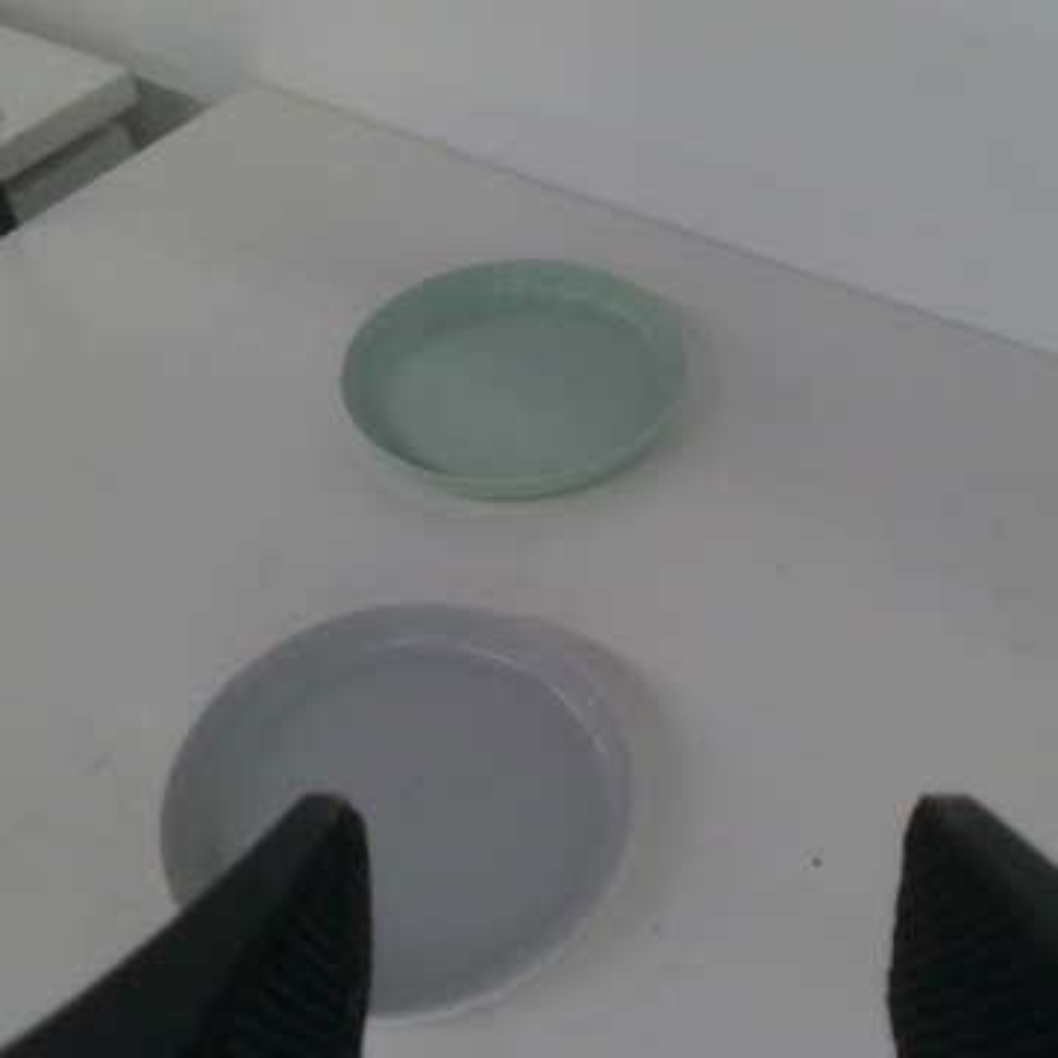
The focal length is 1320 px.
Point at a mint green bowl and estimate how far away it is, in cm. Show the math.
Position in the image: (515, 368)
Edges: (342, 380), (683, 380)
Apparent span = 683 - 342 = 341 px
Real span ≈ 17.9 cm
Distance = focal length · real span / apparent span = 1320 · 17.9 / 341 = 69.3 cm
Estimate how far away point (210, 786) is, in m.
0.531
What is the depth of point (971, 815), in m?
0.111
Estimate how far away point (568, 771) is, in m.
0.531
